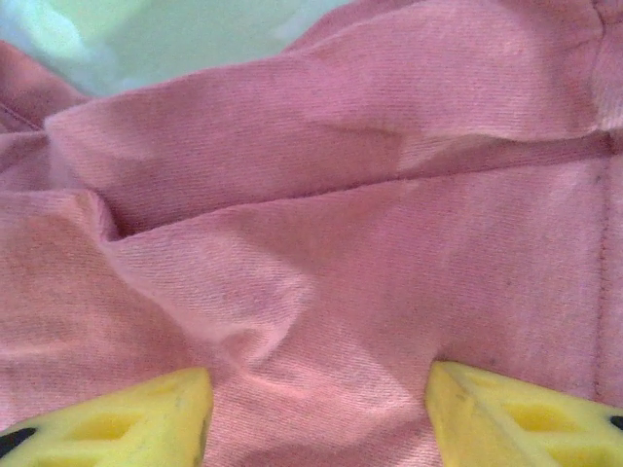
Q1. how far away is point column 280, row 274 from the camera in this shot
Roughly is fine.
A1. 9 centimetres.

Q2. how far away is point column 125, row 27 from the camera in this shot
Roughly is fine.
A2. 10 centimetres.

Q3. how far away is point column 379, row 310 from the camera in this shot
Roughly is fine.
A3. 9 centimetres.

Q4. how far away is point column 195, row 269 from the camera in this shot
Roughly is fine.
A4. 8 centimetres.

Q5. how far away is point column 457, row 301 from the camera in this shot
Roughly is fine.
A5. 9 centimetres.

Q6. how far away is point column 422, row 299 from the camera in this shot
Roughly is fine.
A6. 9 centimetres.

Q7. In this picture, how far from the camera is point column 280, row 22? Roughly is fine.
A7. 9 centimetres.

